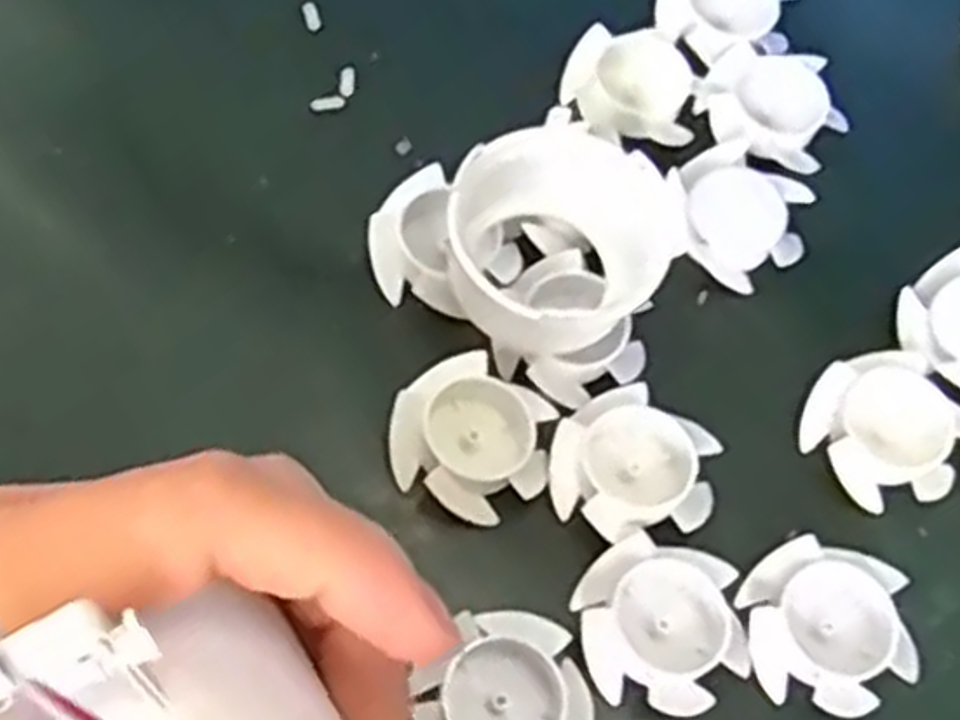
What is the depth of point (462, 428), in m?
0.29
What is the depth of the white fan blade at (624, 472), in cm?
29.5
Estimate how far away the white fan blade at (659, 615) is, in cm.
28.1
